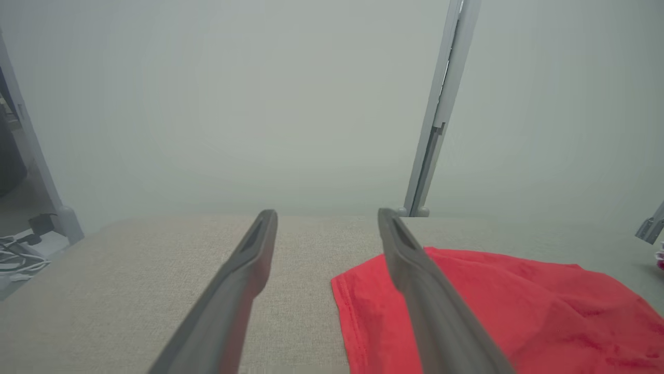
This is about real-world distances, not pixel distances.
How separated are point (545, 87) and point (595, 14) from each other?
199mm

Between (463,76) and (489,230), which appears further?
(463,76)

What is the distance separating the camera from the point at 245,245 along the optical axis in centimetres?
8.5

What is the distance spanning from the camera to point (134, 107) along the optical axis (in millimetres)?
586

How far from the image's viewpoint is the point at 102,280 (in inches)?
11.60

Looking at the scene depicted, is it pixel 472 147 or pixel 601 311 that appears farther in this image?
pixel 472 147

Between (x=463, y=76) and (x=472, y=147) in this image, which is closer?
(x=463, y=76)

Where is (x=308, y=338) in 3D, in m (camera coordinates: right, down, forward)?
(-0.021, 0.134, 0.242)

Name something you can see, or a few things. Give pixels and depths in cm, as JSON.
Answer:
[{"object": "garment", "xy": [508, 306], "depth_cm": 22.9}]

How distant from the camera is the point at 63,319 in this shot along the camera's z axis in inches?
9.57

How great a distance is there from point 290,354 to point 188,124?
23.46 inches

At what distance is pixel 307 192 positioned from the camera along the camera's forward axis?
0.741m

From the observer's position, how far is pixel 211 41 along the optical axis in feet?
1.791

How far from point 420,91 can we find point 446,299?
2.245 feet

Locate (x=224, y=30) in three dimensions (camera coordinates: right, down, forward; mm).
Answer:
(-231, -366, 539)

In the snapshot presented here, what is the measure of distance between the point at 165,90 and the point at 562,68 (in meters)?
1.007

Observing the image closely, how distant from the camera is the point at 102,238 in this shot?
0.385 metres

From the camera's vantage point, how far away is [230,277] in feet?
0.238
